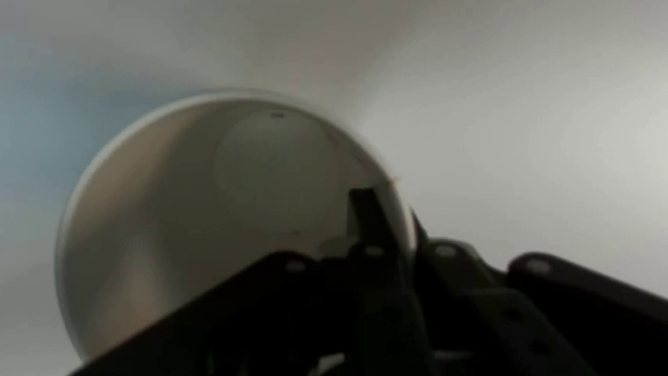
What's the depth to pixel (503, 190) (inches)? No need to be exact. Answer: 11 inches.
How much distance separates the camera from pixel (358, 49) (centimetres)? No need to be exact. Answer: 28 centimetres.
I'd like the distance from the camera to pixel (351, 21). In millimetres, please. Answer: 272 millimetres.
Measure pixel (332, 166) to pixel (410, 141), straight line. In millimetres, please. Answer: 47 millimetres.
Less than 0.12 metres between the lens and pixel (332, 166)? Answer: No.
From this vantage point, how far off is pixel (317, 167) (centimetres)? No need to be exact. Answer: 26 centimetres.
